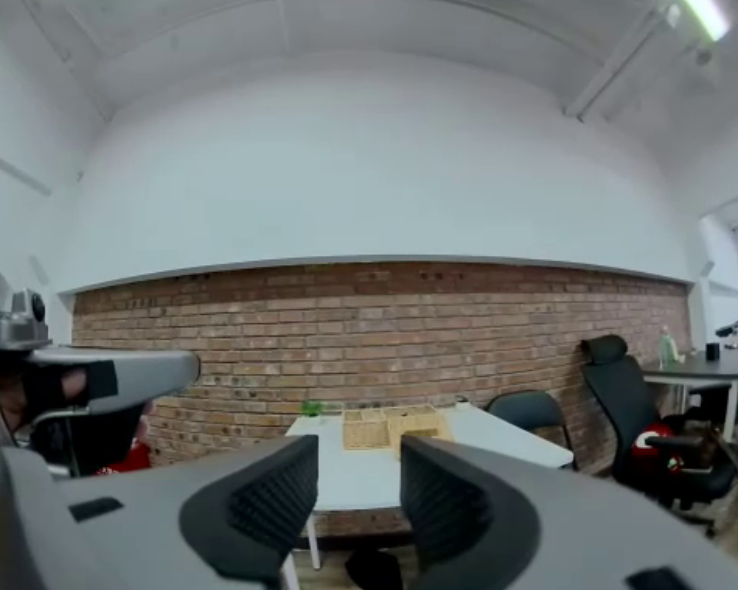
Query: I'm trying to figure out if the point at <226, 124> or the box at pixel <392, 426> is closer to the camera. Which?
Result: The box at pixel <392, 426>
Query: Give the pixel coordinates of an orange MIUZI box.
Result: Not found
